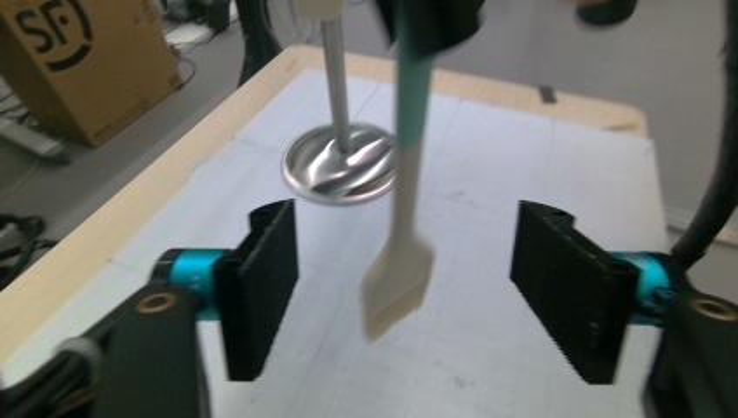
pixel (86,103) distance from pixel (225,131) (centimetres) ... 123.4
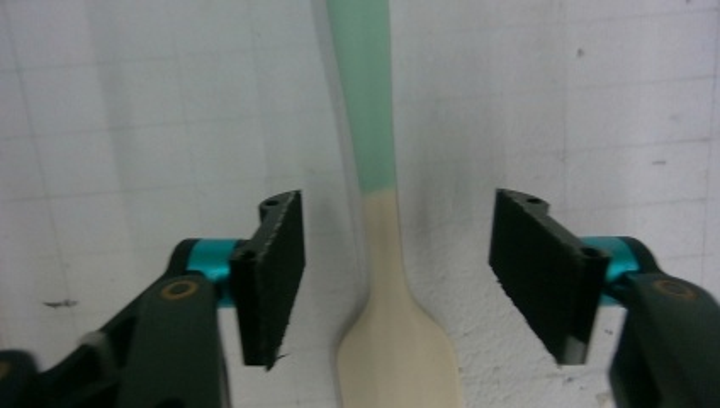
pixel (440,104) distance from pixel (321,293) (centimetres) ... 7.2
